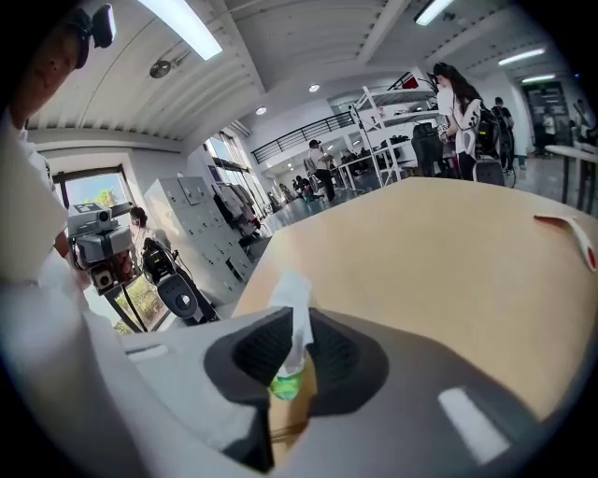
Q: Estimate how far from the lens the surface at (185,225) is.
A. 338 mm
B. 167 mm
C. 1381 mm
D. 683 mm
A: C
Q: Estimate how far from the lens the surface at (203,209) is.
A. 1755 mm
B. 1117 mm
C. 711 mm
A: A
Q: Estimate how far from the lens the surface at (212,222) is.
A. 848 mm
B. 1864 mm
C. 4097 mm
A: B
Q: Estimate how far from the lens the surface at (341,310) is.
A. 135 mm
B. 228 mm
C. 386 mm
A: B
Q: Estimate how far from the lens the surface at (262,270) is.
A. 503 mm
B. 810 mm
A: A
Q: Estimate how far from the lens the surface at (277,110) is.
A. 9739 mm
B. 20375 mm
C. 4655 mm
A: C
